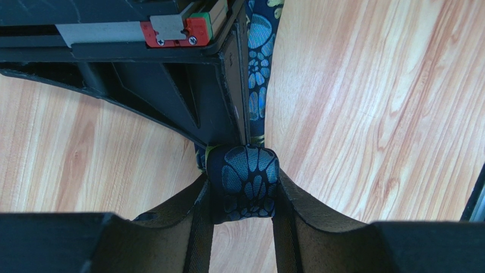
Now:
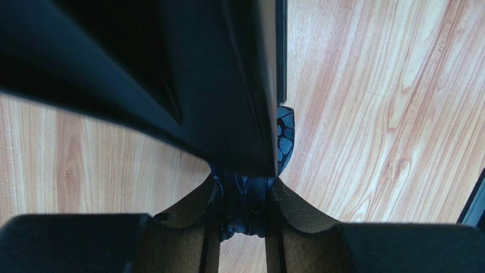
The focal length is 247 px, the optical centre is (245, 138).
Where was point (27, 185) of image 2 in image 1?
[37, 162]
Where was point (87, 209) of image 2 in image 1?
[86, 193]
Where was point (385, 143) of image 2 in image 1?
[374, 161]
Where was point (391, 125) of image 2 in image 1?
[380, 144]
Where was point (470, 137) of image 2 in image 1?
[454, 165]
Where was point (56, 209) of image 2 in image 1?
[57, 190]
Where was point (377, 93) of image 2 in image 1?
[368, 113]
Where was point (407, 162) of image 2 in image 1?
[396, 182]
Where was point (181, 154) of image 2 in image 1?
[184, 149]
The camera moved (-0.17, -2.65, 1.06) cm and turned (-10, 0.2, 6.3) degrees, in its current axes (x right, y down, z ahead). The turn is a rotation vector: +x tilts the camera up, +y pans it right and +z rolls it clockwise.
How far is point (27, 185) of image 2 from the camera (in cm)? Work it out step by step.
Match in image 1: (37, 162)
Lens distortion: small
Corrected for the turn = (37, 162) rotated by (10, -0.2, -6.3) degrees = (39, 141)
Disparity in y = 141 − 185 = -44 px
Pixels from centre = 141 − 138 = 3 px
Depth = (focal length × move down − pixels from centre × move ahead) / disparity = (247 × (-2.65) − 3 × 1.06) / (-44) = (-654.55 − 3.18) / (-44) = -657.73 / (-44) = 14.9 cm
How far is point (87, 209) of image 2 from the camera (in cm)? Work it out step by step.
Match in image 1: (86, 193)
Lens distortion: small
Corrected for the turn = (86, 193) rotated by (10, -0.2, -6.3) degrees = (94, 166)
Disparity in y = 166 − 209 = -43 px
Pixels from centre = 166 − 138 = 28 px
Depth = (focal length × move down − pixels from centre × move ahead) / disparity = (247 × (-2.65) − 28 × 1.06) / (-43) = (-654.55 − 29.68) / (-43) = -684.23 / (-43) = 15.9 cm
